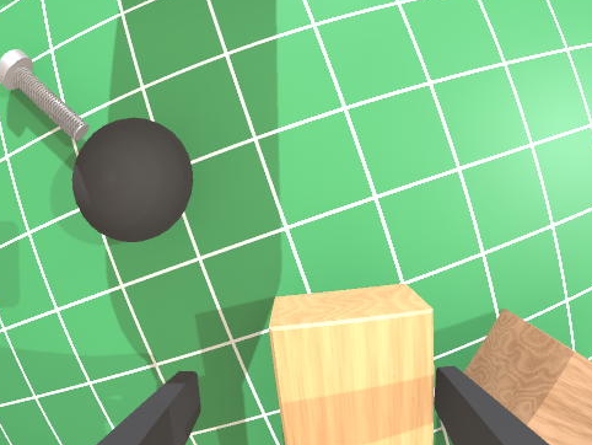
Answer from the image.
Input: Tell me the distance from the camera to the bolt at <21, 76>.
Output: Roughly 13.8 cm.
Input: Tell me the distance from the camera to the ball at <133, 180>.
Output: Roughly 11.4 cm.
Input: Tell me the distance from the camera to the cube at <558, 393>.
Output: Roughly 10.6 cm.
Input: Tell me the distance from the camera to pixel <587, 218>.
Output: Roughly 15.2 cm.
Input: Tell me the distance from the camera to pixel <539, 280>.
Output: Roughly 15.4 cm.
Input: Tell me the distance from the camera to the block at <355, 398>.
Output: Roughly 12.1 cm.
